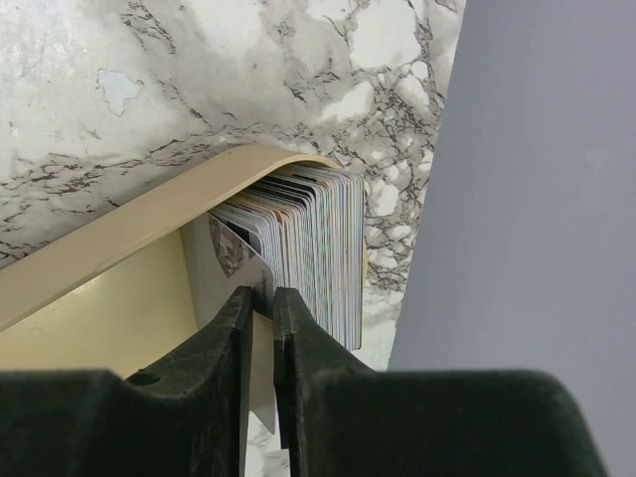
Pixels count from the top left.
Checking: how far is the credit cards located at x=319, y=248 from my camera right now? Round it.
16 cm
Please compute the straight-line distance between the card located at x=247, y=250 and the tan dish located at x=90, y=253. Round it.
5 cm
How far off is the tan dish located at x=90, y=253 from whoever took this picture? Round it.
13 cm
